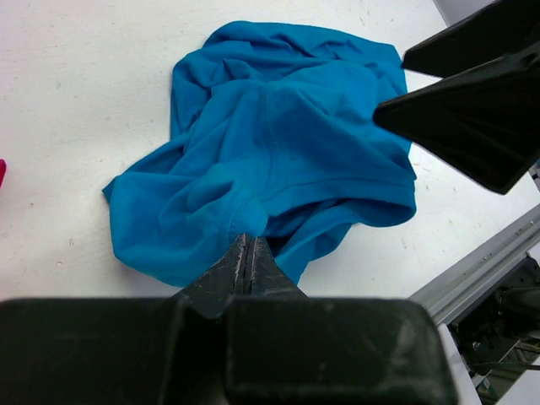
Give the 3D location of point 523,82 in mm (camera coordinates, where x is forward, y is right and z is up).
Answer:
(139, 111, 52)

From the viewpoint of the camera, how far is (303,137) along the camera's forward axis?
28.1 centimetres

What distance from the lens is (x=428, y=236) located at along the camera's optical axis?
429mm

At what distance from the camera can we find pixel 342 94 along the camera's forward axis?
0.321 meters

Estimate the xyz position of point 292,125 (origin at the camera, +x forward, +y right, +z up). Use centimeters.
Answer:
(28.3, 2.4, 6.9)

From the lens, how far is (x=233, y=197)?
0.808ft

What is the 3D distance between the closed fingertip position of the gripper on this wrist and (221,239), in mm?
86

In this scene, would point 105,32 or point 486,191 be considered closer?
point 105,32

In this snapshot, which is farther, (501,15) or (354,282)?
(354,282)

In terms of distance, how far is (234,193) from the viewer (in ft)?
0.821

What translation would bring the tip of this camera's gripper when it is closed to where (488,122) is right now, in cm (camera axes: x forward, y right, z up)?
(1.1, 11.5, 5.7)

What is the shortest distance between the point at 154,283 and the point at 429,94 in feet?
0.846

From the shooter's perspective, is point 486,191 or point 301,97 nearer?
point 301,97

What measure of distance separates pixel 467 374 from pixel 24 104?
558 millimetres

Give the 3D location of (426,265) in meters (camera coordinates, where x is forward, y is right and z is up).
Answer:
(0.416, 0.206, -0.075)

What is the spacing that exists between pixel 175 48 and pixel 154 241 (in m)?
0.225

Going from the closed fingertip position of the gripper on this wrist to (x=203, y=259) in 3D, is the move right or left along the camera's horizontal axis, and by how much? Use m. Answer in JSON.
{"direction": "left", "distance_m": 0.037}

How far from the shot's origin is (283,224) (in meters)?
0.286

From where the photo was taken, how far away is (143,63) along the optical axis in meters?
0.347

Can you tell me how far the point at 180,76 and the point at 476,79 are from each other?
0.279 metres

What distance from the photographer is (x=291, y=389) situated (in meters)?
0.030

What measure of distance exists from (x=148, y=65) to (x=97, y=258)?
0.206 m

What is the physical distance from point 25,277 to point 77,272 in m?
0.037

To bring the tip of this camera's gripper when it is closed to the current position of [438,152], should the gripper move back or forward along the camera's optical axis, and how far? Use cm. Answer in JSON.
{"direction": "forward", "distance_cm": 3.4}

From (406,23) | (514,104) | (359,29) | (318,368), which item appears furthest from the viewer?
(406,23)

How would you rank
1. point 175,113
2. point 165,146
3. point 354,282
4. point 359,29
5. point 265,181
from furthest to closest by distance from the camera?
point 359,29 → point 354,282 → point 175,113 → point 165,146 → point 265,181

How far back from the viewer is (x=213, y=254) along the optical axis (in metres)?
0.236
